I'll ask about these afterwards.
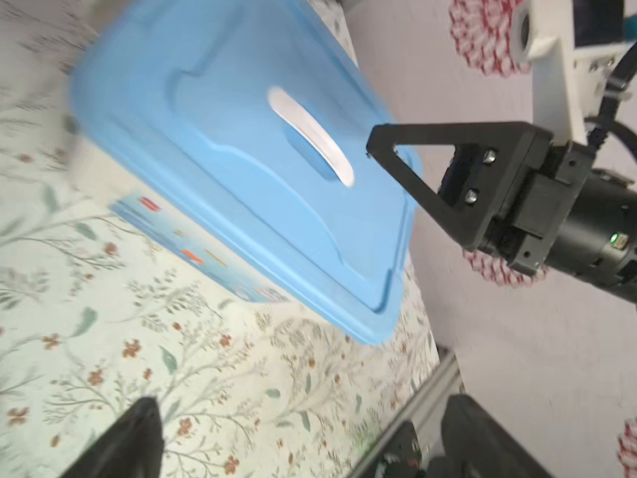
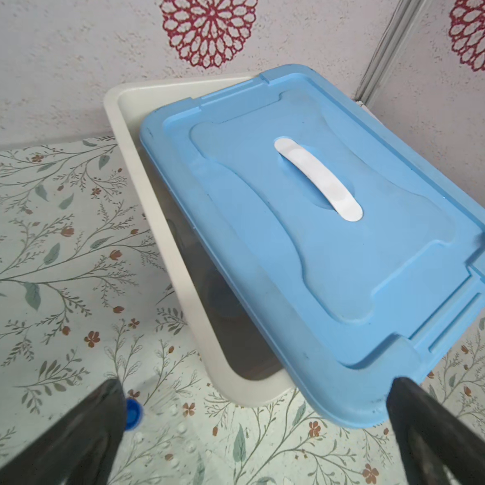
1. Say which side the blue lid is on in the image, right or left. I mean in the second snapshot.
right
